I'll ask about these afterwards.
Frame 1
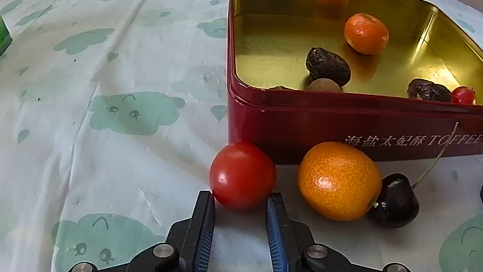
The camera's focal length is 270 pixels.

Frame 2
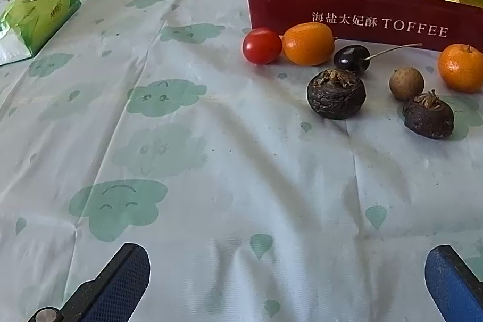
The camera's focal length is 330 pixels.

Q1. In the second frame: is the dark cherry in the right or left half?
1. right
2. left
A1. 1

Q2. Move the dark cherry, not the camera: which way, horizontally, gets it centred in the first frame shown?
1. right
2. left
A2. 2

